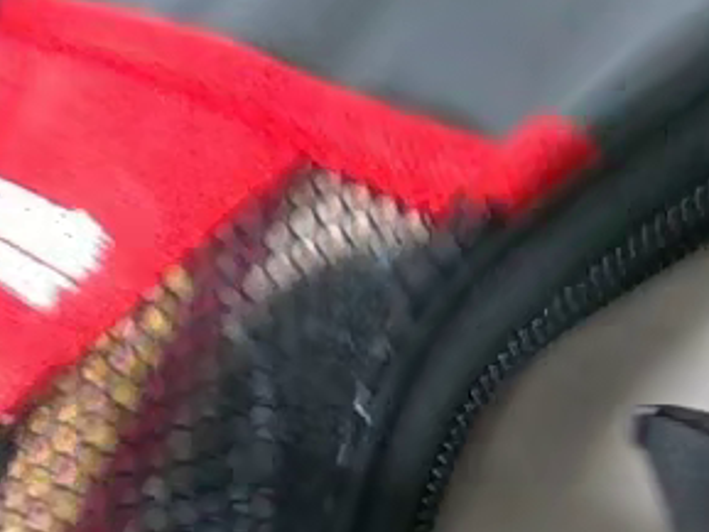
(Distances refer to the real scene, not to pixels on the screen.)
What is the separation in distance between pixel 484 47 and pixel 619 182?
2.4 centimetres

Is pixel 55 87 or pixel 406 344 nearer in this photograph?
pixel 406 344

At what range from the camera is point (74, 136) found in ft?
0.49

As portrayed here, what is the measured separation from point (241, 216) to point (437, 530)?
0.04 metres

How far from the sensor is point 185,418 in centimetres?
11.3

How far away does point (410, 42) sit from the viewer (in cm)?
12.5

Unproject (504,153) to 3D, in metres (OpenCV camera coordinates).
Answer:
(0.016, -0.012, 0.109)

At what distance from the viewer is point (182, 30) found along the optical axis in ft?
0.47

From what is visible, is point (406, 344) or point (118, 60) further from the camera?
point (118, 60)

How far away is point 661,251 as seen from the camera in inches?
4.32

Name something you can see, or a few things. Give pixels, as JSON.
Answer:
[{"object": "mesh pocket", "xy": [160, 491]}]

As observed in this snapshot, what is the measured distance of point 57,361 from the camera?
0.12 metres

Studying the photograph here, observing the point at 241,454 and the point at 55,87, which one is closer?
the point at 241,454

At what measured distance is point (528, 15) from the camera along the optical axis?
0.382 feet

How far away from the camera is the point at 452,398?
0.11m

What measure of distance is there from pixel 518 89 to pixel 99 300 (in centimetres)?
6.0

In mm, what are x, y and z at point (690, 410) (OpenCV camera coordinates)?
(35, 15, 106)
